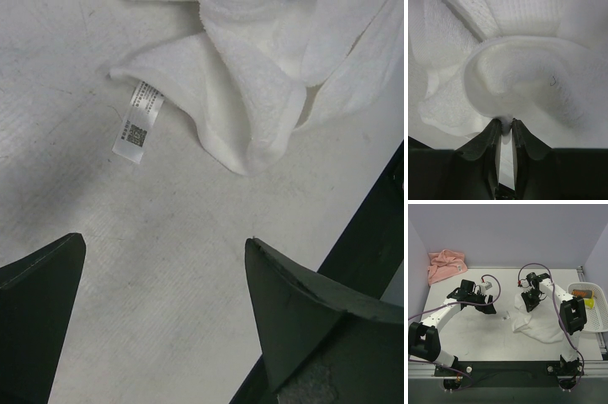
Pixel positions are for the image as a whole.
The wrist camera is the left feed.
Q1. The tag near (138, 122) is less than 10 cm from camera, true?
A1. No.

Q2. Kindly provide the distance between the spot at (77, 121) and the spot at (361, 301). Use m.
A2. 0.228 m.

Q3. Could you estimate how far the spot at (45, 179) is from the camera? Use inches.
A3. 9.3 in.

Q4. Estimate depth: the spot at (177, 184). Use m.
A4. 0.297 m.

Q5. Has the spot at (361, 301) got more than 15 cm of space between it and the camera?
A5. No.

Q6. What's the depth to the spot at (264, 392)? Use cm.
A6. 37.9 cm.

